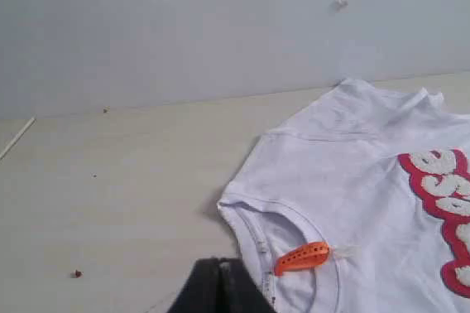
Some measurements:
The physical width of the orange tag comes out to 1.9 cm.
Judging from the image, the orange tag is about 5.2 cm long.
The segment joining the collar near x=281, y=219 and the orange tag near x=302, y=257 has a length of 6.8 cm.
